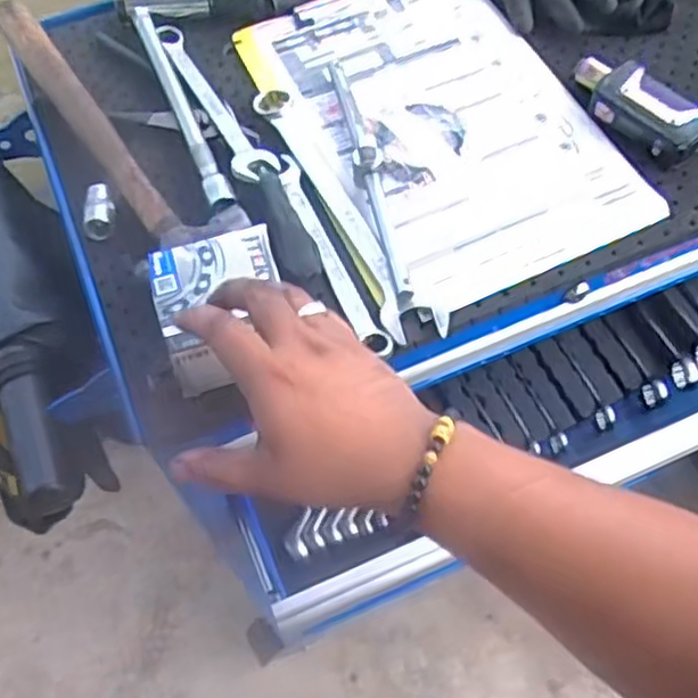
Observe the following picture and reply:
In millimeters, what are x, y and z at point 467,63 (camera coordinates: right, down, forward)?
(104, -252, 689)

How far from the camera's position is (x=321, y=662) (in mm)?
1332

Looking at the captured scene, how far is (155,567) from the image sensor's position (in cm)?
146.0

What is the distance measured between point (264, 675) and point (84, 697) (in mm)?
314

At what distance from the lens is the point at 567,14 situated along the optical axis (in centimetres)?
68.8

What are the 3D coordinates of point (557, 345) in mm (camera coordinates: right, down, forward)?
(191, -3, 716)

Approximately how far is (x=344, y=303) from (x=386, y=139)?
15.9cm

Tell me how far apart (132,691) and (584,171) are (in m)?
1.167

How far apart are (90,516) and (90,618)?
0.210 meters

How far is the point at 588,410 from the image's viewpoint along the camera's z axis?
0.687m

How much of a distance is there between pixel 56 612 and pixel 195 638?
268mm

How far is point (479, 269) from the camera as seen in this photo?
568 mm

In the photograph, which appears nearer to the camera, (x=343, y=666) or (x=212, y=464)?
(x=212, y=464)

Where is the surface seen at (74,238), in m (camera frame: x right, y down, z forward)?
(-0.213, -0.086, 0.604)

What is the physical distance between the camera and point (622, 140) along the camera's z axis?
2.060 feet

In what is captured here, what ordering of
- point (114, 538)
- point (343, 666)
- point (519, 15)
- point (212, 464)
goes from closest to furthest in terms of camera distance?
point (212, 464) < point (519, 15) < point (343, 666) < point (114, 538)

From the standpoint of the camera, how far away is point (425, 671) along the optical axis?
1325mm

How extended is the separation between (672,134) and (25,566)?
53.21 inches

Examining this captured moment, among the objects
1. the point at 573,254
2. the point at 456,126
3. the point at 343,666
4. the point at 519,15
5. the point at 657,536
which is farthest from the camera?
the point at 343,666

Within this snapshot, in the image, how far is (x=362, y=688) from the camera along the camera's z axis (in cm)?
131.7

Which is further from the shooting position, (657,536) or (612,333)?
(612,333)

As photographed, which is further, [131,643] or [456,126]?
[131,643]

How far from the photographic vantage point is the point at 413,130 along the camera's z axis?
2.086ft
